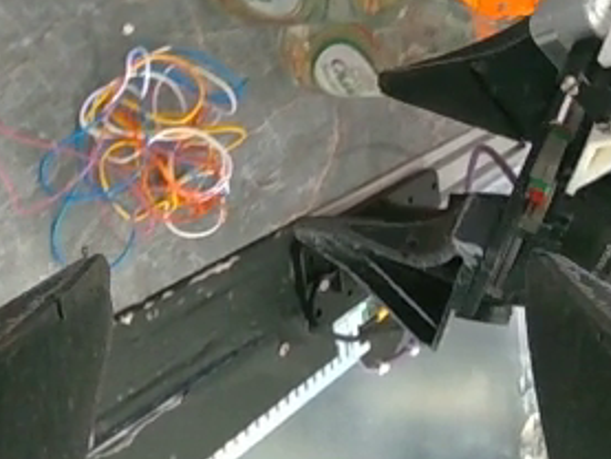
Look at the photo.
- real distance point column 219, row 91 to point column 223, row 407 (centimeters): 19.8
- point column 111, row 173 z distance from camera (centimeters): 47.1
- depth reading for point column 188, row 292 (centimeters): 52.7
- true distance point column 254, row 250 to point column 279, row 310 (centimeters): 5.0
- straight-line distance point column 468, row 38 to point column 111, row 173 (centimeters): 22.0
